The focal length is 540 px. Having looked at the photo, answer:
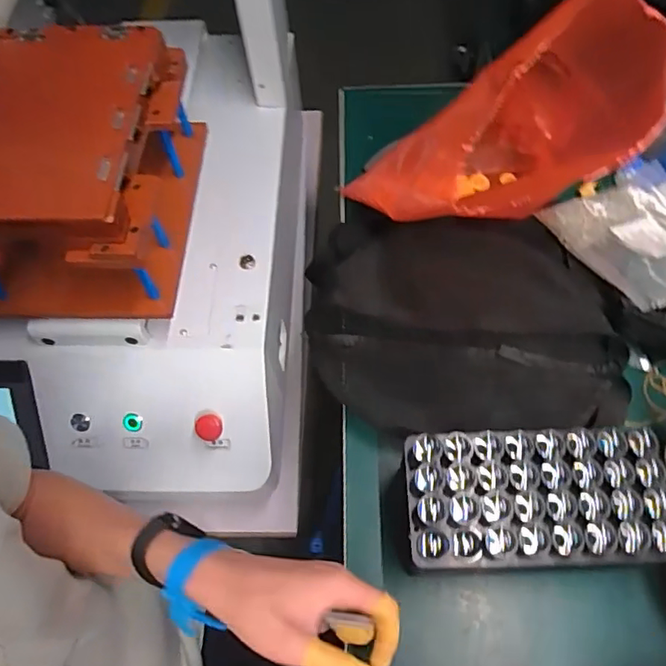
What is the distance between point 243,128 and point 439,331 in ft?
1.432

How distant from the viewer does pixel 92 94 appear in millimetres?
573

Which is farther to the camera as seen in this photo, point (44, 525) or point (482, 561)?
point (44, 525)

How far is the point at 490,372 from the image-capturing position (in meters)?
0.500

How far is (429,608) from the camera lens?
0.425 m

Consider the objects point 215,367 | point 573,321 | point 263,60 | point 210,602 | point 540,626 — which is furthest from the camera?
point 263,60

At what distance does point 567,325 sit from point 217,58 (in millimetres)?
657

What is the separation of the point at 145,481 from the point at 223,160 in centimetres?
43.4

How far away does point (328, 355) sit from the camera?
1.767 ft

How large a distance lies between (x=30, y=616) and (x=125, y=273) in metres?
0.331

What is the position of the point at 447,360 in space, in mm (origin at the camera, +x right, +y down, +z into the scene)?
(109, 27, 514)

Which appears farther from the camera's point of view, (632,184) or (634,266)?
(632,184)

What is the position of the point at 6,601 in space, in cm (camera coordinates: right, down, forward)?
(-17.8, 14.7, 28.7)

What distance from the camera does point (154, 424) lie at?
60.4 centimetres

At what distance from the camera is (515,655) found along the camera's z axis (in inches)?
15.93

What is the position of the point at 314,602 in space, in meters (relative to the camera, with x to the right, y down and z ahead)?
(-0.012, 0.182, 0.350)

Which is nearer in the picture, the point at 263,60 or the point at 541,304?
the point at 541,304

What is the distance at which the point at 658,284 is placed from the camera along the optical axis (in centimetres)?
51.8

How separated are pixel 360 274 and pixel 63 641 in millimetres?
391

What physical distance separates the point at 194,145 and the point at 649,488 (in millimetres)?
600

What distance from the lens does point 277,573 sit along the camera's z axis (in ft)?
1.203

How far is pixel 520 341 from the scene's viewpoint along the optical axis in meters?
0.504

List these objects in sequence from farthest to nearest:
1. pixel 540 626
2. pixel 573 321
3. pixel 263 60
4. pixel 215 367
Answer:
pixel 263 60 → pixel 215 367 → pixel 573 321 → pixel 540 626
